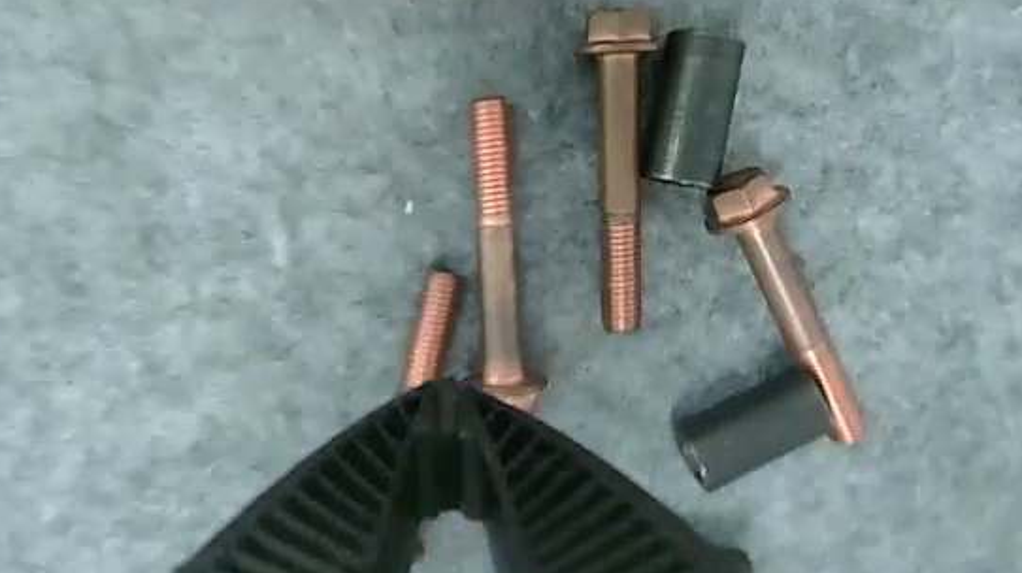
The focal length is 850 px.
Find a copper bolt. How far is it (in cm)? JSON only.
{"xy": [619, 42], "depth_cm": 18.9}
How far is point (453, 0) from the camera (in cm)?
19.8
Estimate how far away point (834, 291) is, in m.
0.217
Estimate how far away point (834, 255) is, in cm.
21.5
